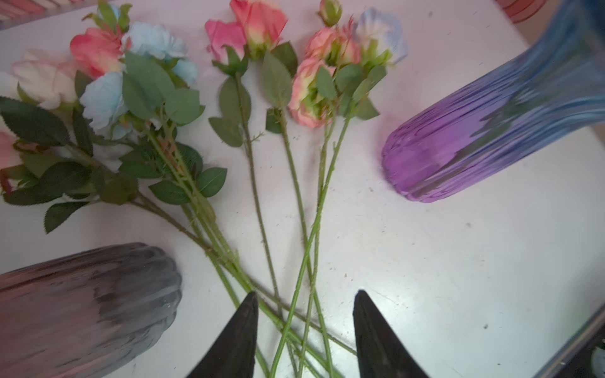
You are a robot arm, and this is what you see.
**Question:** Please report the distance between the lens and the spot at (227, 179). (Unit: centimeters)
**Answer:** 27.6

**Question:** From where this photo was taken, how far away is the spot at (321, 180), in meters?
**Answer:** 0.263

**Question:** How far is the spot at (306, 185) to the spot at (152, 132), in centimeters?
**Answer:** 19.0

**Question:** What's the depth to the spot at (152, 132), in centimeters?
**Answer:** 23.8

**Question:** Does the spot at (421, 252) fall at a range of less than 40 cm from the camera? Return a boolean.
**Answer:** true

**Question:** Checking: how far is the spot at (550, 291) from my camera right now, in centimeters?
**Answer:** 29.9

